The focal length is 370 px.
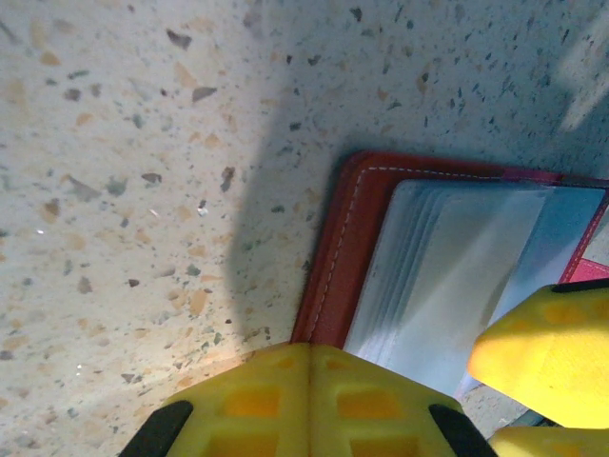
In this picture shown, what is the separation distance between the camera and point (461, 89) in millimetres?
86

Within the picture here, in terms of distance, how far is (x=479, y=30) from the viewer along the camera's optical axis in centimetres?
8.1

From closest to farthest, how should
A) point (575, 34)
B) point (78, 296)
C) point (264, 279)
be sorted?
1. point (78, 296)
2. point (264, 279)
3. point (575, 34)

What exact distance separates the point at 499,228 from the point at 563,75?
0.051m

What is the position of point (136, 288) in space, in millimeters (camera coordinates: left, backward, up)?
(28, -62, -10)

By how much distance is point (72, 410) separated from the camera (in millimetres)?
65

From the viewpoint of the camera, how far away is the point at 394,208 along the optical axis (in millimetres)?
82

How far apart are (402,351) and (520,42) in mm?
87

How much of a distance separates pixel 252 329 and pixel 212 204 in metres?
0.033

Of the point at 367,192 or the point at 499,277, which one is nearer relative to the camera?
the point at 367,192

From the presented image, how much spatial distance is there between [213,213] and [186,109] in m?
0.018

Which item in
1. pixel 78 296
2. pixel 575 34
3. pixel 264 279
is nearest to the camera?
pixel 78 296

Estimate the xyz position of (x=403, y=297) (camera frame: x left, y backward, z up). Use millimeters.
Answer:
(-25, -95, -18)

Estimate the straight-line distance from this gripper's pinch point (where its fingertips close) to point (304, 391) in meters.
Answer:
0.027

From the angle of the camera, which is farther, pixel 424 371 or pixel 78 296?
pixel 424 371

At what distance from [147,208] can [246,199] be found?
0.017 m

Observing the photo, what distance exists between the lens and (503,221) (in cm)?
10.7

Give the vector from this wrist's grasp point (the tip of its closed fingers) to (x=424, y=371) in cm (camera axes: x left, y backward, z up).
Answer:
(-3.8, -2.7, -1.2)

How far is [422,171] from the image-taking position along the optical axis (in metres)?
0.087

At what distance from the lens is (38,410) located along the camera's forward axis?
61 millimetres

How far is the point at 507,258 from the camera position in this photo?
120 mm

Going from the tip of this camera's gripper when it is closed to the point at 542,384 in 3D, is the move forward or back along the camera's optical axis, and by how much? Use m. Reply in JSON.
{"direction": "forward", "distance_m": 0.021}

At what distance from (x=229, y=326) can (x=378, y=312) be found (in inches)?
1.50

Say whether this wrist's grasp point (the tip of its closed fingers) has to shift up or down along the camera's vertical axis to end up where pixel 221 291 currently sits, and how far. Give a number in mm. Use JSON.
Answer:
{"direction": "up", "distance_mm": 22}

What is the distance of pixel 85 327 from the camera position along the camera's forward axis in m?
0.059

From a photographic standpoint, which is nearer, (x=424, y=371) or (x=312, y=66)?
(x=312, y=66)

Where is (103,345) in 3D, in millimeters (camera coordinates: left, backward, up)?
(34, -63, -20)
